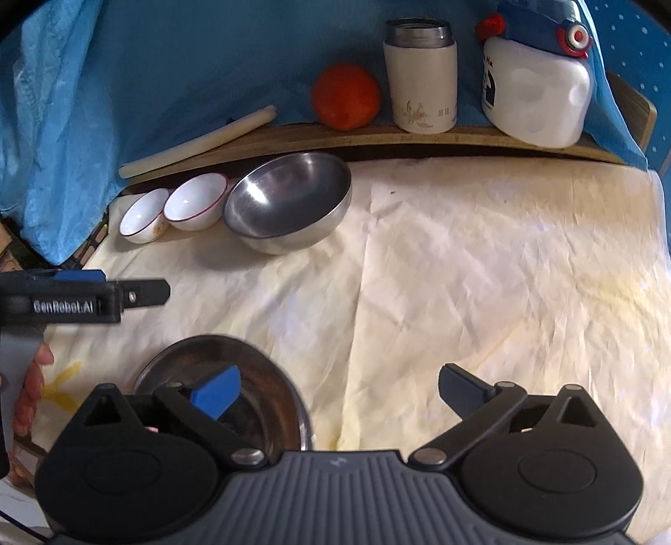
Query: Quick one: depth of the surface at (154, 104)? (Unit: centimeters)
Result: 28.8cm from the camera.
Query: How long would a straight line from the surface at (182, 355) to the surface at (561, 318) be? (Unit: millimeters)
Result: It's about 303mm.
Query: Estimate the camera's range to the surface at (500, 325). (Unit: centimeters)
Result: 21.7cm from the camera.
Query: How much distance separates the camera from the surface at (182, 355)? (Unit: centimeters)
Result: 21.4cm from the camera.
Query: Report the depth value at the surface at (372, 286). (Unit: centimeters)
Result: Looks like 25.9cm.
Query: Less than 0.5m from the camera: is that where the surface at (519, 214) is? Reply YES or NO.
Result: YES.
